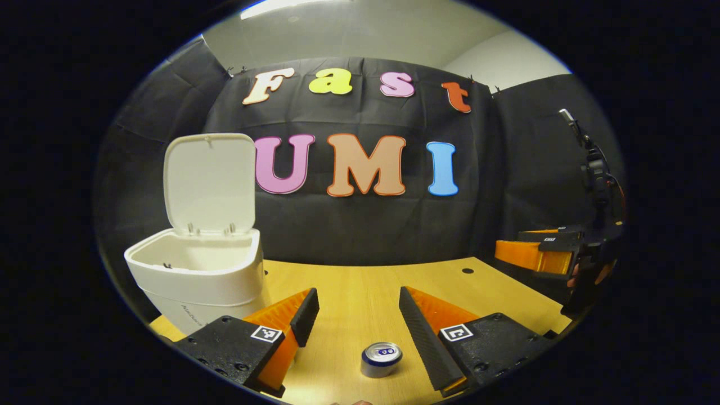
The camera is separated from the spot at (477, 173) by 0.750 m.
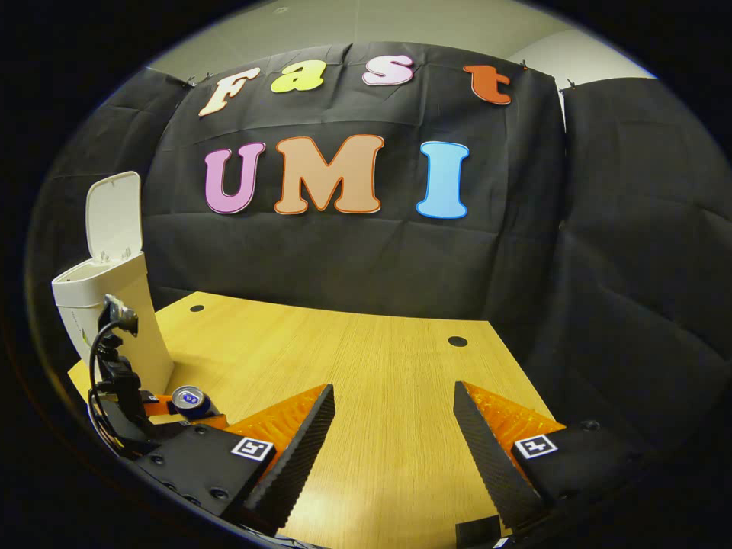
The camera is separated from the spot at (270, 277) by 0.835 m.
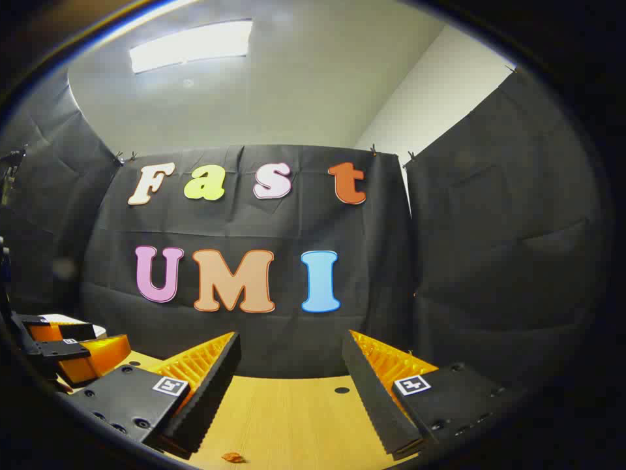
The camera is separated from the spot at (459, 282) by 0.670 m.
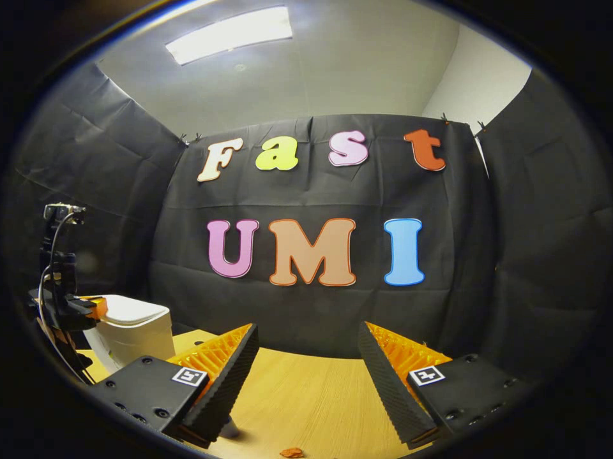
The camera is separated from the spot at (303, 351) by 0.706 m.
